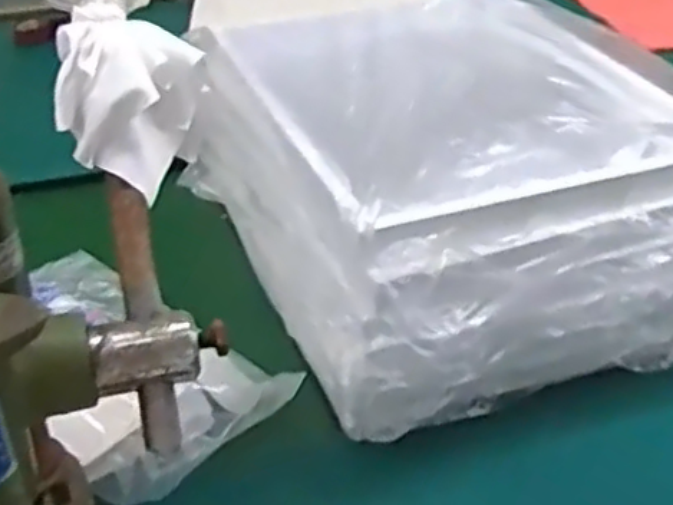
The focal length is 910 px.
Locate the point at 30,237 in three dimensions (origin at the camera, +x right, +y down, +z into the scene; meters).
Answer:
(-0.309, -0.015, 0.905)

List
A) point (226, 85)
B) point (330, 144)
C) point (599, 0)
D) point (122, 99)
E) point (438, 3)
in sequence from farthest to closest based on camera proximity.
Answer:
point (599, 0), point (438, 3), point (226, 85), point (330, 144), point (122, 99)

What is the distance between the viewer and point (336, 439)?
0.587 metres

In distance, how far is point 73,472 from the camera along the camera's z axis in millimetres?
526

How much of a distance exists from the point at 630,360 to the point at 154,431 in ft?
1.221

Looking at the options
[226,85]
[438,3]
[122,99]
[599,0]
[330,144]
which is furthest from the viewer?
[599,0]

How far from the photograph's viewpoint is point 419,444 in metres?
0.589

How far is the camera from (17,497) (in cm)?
36.2

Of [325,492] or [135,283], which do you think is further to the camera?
[325,492]

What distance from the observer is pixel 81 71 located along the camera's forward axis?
0.373 metres

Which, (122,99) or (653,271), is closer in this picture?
(122,99)

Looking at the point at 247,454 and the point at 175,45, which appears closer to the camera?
the point at 175,45

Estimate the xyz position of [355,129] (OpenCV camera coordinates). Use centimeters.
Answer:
(1.2, -8.2, 60.5)

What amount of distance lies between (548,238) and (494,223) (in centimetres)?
4.2

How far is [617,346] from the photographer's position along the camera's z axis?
0.608 metres

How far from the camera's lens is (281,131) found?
589mm

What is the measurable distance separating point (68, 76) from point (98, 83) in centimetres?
1.3

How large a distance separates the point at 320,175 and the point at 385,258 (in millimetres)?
71

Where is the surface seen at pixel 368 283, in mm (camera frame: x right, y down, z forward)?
(18, 17, 522)

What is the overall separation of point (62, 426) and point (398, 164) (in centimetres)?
25.8

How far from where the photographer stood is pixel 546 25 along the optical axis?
751 millimetres

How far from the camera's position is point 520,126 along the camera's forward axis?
617 millimetres

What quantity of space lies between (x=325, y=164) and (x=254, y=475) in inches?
7.78
